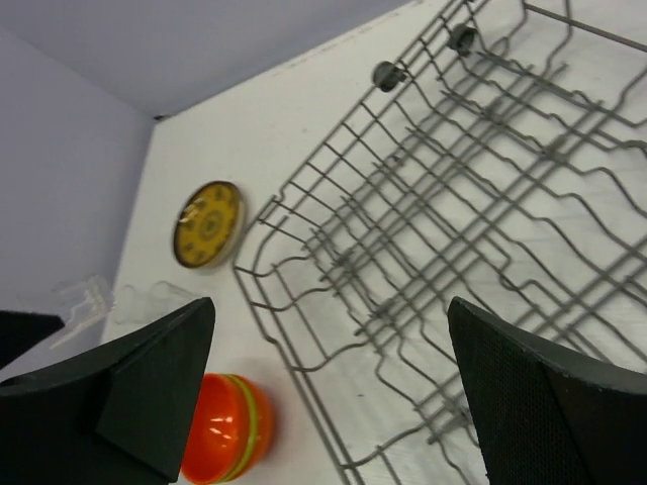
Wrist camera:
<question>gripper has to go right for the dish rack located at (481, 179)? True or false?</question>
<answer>true</answer>
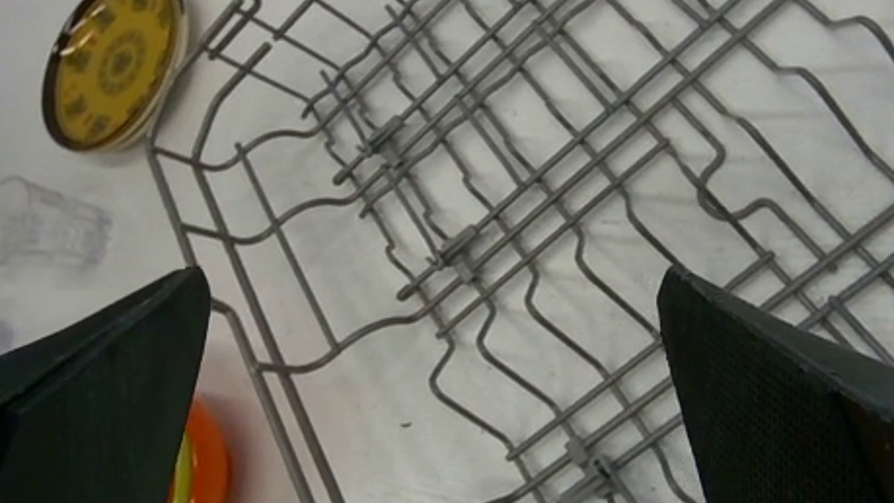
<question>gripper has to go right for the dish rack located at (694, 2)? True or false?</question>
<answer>true</answer>
